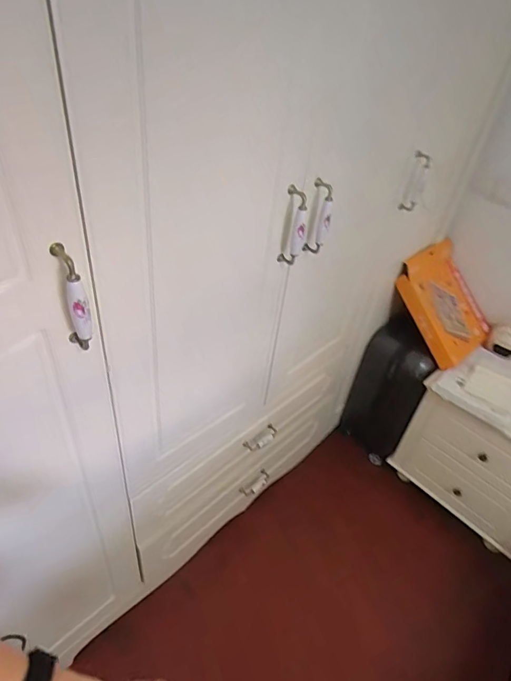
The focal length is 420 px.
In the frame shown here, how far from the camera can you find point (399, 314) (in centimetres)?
142.7

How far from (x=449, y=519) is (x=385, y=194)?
1.193 metres

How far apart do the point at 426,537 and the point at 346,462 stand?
0.384 m

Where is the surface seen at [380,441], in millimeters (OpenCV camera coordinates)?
(485, 393, 1629)

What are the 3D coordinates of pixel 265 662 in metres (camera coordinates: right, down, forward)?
(0.028, 0.933, 1.211)

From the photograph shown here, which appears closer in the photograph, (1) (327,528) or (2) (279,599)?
(2) (279,599)

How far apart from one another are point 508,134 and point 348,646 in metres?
1.554

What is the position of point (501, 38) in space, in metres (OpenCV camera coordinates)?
(0.570, -0.703, 0.972)

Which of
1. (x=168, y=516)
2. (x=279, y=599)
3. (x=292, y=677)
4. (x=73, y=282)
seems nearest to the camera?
(x=73, y=282)

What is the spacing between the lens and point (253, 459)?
1.273 meters

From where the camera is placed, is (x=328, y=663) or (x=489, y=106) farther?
(x=328, y=663)

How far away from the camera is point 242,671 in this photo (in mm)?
1182

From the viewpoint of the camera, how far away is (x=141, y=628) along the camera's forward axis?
1185mm

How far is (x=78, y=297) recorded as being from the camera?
466 mm

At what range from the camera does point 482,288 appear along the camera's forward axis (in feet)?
4.663

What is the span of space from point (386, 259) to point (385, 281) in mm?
91

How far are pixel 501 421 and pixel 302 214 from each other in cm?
91.3

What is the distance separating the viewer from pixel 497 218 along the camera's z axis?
1.299 metres

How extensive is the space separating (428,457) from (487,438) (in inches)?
10.49

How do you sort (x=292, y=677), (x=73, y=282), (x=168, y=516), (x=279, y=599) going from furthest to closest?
(x=279, y=599) > (x=292, y=677) > (x=168, y=516) > (x=73, y=282)

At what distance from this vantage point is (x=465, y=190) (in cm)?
126.5

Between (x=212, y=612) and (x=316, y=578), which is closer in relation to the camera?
(x=212, y=612)

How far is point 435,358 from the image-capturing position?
1.317 metres
